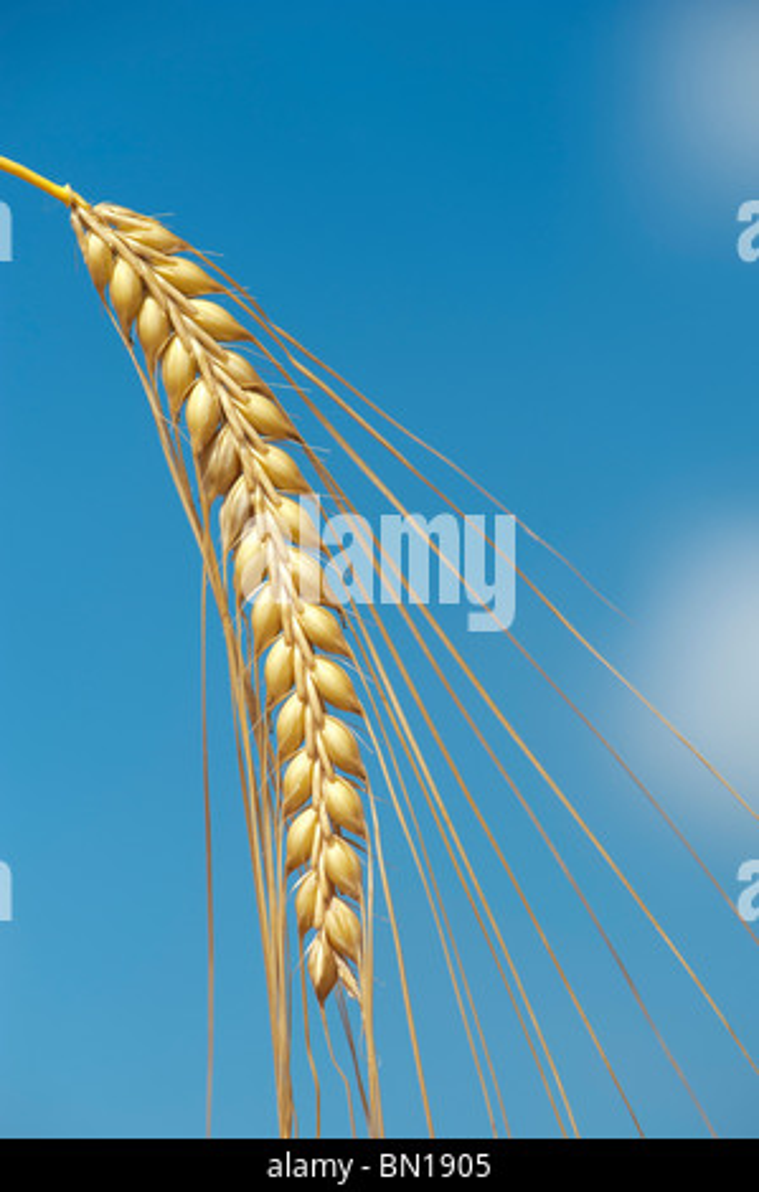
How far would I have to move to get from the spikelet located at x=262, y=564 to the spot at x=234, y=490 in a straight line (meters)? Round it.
0.01 metres
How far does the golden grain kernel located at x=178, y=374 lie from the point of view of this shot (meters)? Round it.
0.18 metres
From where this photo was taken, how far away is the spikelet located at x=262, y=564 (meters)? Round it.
0.18 metres
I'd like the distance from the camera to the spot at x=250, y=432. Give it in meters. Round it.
0.18 metres
